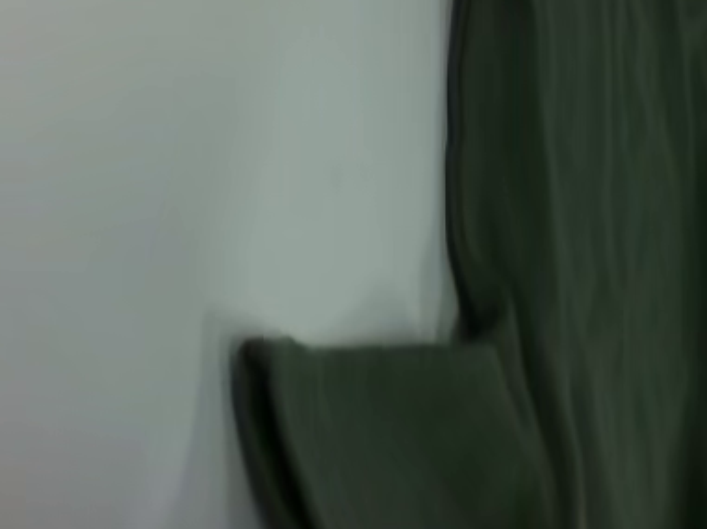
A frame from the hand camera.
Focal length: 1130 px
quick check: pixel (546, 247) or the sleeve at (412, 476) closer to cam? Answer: The sleeve at (412, 476).
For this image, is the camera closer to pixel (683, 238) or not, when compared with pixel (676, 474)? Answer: No.
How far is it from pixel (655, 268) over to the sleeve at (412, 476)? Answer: 21.8 cm.
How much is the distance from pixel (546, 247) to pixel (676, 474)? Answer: 14.3 cm.
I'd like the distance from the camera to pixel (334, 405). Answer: 21.2 cm.
